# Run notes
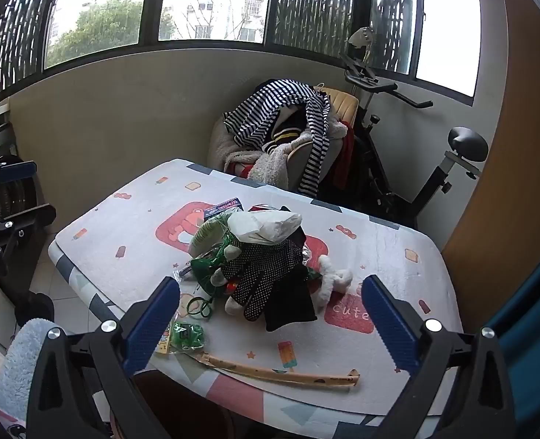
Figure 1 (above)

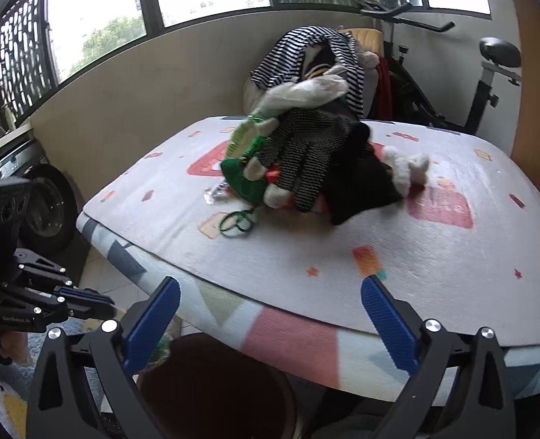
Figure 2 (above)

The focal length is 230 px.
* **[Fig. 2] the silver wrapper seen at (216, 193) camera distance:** 12.9 inches
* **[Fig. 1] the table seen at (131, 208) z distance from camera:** 20.8 inches
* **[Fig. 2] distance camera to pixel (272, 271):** 8.2 inches
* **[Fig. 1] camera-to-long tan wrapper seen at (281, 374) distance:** 10.0 inches
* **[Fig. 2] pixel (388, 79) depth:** 28.5 inches
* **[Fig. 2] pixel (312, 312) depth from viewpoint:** 6.6 inches
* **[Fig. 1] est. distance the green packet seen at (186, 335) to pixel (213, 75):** 46.7 inches
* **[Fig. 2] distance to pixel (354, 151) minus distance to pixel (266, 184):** -1.9 inches
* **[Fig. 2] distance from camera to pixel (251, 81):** 37.0 inches
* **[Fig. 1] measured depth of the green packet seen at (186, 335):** 11.0 inches
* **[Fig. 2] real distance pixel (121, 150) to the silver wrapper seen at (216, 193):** 42.7 inches
